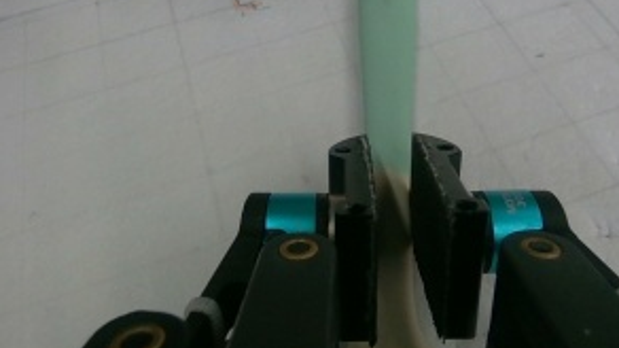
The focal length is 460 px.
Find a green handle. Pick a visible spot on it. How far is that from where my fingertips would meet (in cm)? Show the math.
Where the fingertips would meet: at (379, 185), depth ~ 11.2 cm
Green handle: at (388, 32), depth ~ 14.2 cm
Forward = object depth - fingertip depth = 14.2 - 11.2 = 3.0 cm
Right of the fingertips ~ 0.5 cm
Down from the fingertips ~ -4.5 cm
Total distance = sqrt(forward**2 + right**2 + down**2) = sqrt(3.0**2 + 0.5**2 + (-4.5)**2) = 5.4 cm
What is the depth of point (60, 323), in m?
0.105
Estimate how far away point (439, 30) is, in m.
0.143
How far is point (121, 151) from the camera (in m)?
0.127
